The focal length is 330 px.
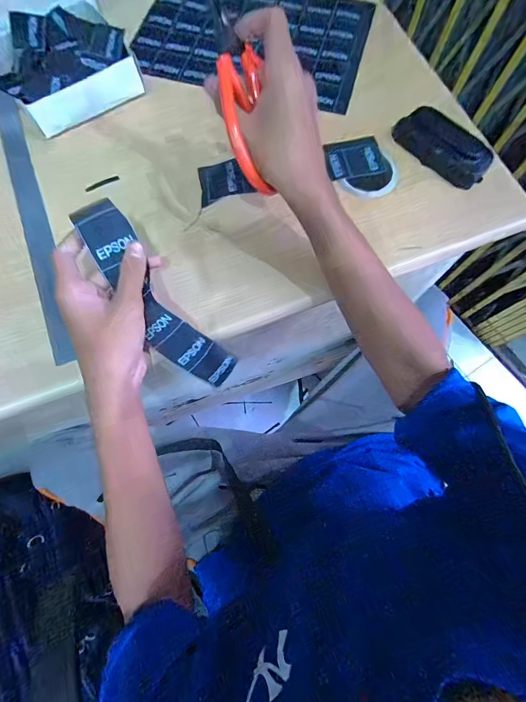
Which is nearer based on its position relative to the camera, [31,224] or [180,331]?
[180,331]

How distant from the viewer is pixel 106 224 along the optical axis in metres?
0.273

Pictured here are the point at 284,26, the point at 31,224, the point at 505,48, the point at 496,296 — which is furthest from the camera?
the point at 496,296

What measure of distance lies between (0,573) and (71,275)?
60.5 centimetres

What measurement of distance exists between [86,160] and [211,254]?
18.7 cm

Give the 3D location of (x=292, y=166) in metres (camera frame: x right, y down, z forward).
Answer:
(0.023, -0.148, 0.263)

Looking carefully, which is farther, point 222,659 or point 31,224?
point 31,224

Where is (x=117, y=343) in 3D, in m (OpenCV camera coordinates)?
(-0.113, -0.006, 0.254)

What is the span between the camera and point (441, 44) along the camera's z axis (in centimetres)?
74.1

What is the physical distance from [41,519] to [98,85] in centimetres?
74.2

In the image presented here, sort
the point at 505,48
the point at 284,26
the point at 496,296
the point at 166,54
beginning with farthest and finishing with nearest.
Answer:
the point at 496,296 > the point at 505,48 > the point at 166,54 > the point at 284,26

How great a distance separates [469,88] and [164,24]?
0.706 meters

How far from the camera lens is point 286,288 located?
33.6 cm

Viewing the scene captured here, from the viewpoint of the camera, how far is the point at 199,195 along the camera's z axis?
36.0cm

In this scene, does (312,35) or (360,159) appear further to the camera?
(312,35)

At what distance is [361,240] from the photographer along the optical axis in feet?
0.932

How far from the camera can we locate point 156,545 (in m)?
0.292

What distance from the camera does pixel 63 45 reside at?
386 mm

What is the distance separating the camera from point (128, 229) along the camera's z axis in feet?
0.914

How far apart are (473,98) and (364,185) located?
0.679 metres

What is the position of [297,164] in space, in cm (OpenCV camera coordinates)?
(2.7, -14.8, 26.1)

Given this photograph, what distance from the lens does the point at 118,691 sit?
0.231 metres

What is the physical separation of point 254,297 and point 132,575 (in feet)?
0.888
